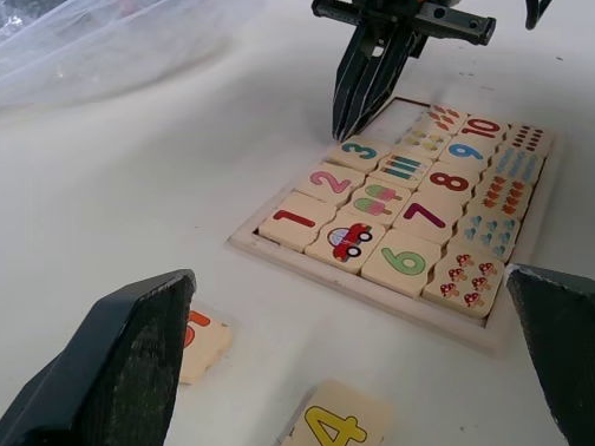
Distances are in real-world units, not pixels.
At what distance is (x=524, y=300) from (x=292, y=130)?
0.776 ft

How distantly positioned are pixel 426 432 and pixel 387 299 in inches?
2.24

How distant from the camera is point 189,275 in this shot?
0.323 ft

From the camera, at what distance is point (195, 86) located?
1.192 ft

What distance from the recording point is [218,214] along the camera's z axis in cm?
24.0

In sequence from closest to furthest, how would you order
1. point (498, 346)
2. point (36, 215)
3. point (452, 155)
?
point (498, 346) < point (36, 215) < point (452, 155)

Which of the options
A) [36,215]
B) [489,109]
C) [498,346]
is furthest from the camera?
[489,109]

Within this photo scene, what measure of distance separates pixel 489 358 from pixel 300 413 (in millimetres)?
74

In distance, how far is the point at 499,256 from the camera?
0.688ft

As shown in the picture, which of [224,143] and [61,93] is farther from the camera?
[61,93]

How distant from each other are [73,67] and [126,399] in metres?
0.369

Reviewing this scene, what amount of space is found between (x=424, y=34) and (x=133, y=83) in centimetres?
21.9

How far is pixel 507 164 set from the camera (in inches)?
10.60

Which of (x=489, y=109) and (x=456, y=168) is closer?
(x=456, y=168)

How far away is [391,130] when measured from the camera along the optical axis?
12.15 inches

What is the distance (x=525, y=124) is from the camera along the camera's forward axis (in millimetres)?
310

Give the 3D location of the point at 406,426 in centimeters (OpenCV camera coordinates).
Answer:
(3.6, 6.8, 15.1)

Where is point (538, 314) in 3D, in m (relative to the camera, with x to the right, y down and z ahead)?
(0.046, 0.018, 0.087)

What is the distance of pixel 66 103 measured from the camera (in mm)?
337

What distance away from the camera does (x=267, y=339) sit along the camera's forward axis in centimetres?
18.0

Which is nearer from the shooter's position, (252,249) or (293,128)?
(252,249)

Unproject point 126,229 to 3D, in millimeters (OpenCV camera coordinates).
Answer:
(-84, 3, 231)

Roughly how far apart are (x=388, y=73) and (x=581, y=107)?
17.0cm
